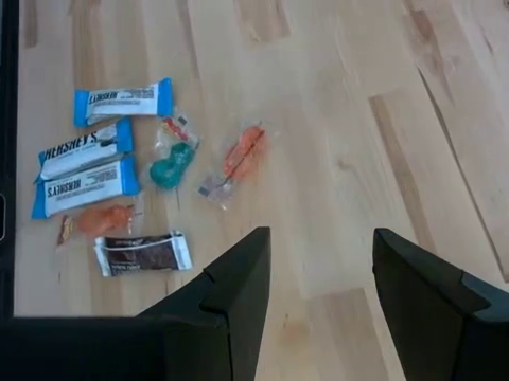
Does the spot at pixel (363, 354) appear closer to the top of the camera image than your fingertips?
no
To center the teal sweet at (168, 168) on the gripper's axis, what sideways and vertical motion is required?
0.115 m to the left / 0.026 m down
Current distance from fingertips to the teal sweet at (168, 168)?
0.205 m
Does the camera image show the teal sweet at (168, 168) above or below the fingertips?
above
